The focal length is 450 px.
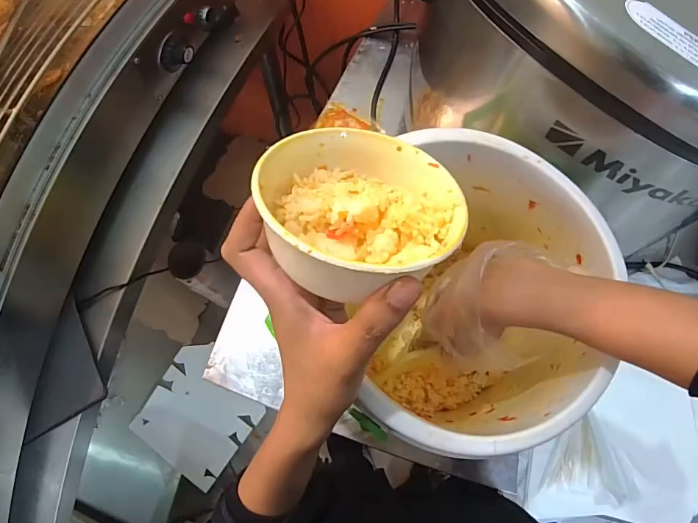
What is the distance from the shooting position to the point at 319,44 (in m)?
0.783

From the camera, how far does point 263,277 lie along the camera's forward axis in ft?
0.684

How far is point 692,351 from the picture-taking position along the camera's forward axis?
0.643 ft

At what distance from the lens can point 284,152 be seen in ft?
0.684

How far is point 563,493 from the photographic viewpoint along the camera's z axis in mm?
426

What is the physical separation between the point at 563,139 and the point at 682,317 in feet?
0.473

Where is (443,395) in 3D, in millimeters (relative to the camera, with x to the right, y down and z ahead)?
(88, 122, 399)

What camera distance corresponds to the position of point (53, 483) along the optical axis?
0.455 meters

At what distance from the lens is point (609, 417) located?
0.443 meters

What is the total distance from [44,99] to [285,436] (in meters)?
0.487

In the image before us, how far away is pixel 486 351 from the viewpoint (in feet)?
0.974

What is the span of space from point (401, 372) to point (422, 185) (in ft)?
0.763

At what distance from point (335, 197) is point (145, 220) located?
0.431 metres

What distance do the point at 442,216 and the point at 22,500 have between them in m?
0.635

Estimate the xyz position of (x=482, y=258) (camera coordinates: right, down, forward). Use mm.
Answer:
(89, -3, 296)

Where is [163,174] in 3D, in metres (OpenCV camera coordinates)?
(-0.247, -0.123, 0.566)

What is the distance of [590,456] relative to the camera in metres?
0.428
